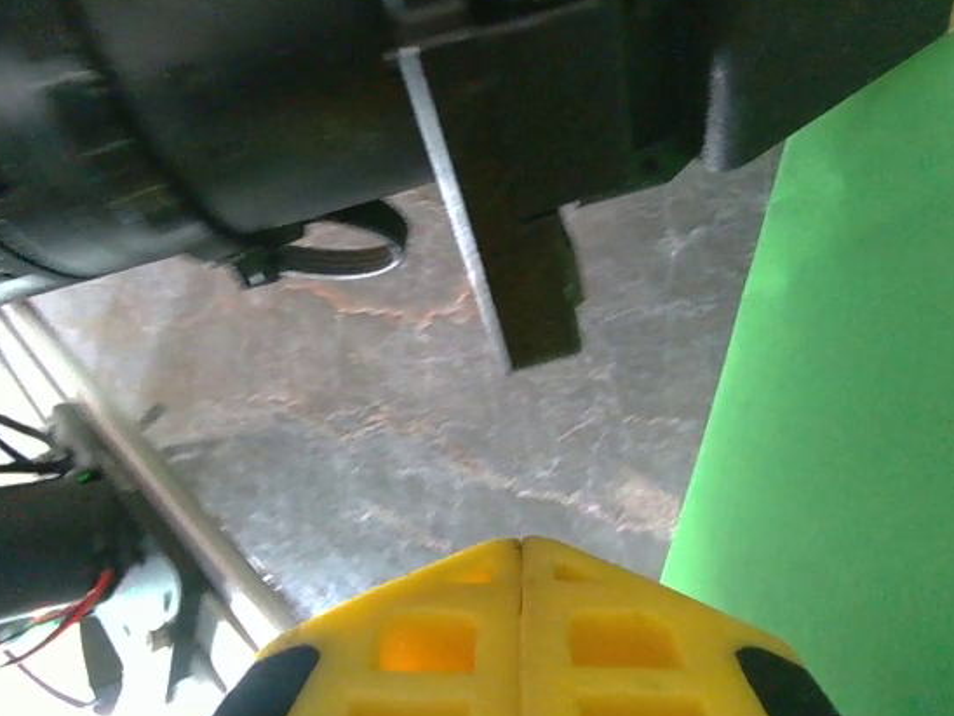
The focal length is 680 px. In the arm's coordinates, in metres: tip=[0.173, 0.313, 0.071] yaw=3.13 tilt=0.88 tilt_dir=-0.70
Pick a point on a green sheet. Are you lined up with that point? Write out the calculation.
Green sheet: at (880, 514)
Spot straight below the gripper: (721, 506)
Offset right in the image ≈ 0.029 m
Offset up in the image ≈ 0.002 m
Image right, in the arm's axes = (cos(yaw), sin(yaw)) = (cos(3.13), sin(3.13)) = (-1.000, 0.012)
Image up, in the arm's axes = (-sin(yaw), cos(yaw)) = (-0.012, -1.000)
Move = offset right × image right + offset up × image up = 0.029 × (-1.000, 0.012) + 0.002 × (-0.012, -1.000) = (-0.029, -0.002) m
Goal = tip + move = (0.173, 0.313) + (-0.029, -0.002) = (0.144, 0.311) m
Distance to move = √((-0.029)² + (-0.002)²) = 0.029 m
Lined up (within 0.02 m)? 0.029 ≥ 0.02, so no
